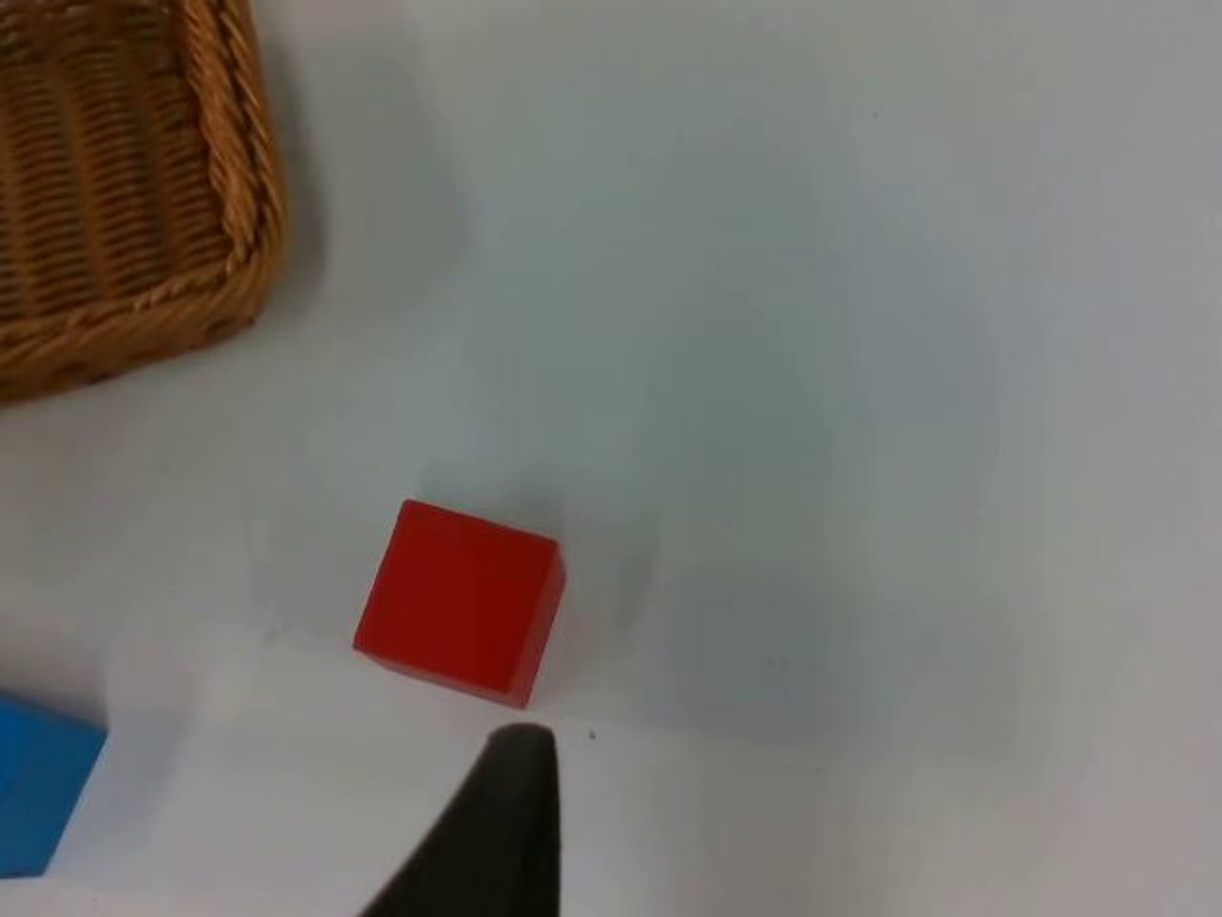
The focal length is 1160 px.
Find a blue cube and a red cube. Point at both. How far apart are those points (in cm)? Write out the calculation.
Blue cube: pixel (48, 749), depth ≈ 35.1 cm
Red cube: pixel (461, 612), depth ≈ 34.3 cm
Difference across the image ≈ 13.1 cm
Depth difference = 35.1 - 34.3 = 0.8 cm
Total distance = √(difference across the image² + depth difference²) = √(13.1² + 0.8²) = 13.1 cm
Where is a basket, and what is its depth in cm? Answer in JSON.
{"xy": [142, 190], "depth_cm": 43.0}
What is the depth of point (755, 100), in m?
0.453
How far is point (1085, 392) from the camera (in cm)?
41.2
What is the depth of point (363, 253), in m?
0.436
